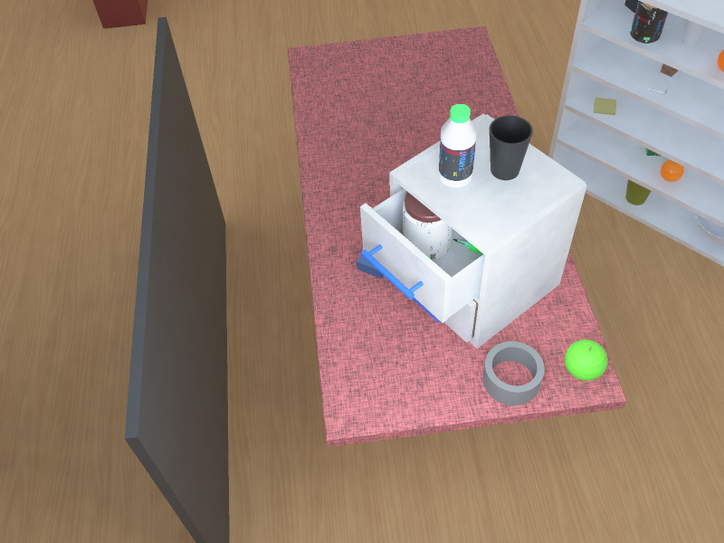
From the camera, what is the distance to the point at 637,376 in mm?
2028

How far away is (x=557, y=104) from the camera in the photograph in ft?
8.903

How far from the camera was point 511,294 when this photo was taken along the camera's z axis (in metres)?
1.298

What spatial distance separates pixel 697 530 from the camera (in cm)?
177.2

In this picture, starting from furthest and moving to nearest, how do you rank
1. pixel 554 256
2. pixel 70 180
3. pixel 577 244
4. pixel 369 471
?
pixel 70 180 → pixel 577 244 → pixel 369 471 → pixel 554 256

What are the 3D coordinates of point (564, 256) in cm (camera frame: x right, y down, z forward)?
(36.6, -2.7, 135.3)

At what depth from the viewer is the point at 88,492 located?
1.897 meters

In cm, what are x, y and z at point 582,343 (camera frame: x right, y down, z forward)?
(37.7, 12.3, 127.8)

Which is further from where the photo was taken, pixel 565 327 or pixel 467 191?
pixel 565 327

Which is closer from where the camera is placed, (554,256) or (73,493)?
(554,256)

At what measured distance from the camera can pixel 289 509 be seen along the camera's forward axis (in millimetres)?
1848

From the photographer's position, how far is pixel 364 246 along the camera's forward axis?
1307mm

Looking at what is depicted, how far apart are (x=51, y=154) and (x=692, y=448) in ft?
7.461

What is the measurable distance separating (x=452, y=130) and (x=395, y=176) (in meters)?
0.143

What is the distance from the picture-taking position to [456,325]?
1.340 m

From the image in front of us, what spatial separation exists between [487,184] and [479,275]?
0.153 m

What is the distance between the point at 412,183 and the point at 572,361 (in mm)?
408

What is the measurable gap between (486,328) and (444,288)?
0.212m

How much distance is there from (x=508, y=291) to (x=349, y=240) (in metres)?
0.380

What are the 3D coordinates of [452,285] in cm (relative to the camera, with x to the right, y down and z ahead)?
(14.1, 2.2, 116.0)

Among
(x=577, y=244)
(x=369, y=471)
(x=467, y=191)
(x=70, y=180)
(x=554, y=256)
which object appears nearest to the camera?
(x=467, y=191)

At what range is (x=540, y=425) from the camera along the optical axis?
1.952m
